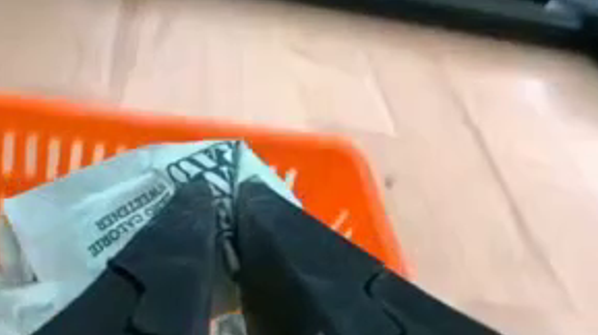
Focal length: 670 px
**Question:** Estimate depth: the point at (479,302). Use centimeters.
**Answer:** I'd estimate 27.5cm.

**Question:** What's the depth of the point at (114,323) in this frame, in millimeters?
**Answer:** 62mm.

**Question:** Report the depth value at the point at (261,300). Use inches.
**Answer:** Roughly 3.7in.

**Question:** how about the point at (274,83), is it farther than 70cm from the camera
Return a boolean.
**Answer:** false

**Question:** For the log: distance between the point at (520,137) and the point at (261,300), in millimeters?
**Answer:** Looks like 302mm.

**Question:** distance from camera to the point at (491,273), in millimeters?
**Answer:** Around 289mm.

